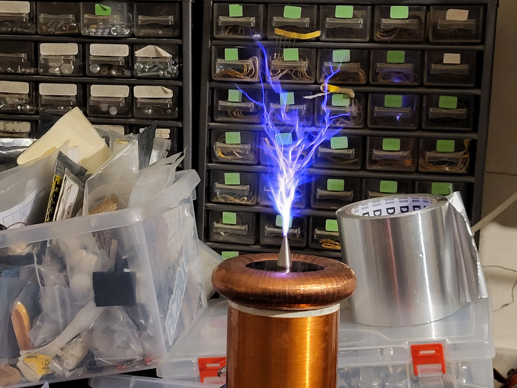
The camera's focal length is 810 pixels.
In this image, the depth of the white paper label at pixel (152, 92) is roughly 80.8 cm.
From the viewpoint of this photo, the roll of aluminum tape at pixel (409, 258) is 64.0 cm away.
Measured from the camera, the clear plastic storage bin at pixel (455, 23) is 76.3 cm away.
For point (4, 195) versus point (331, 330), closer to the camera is point (331, 330).
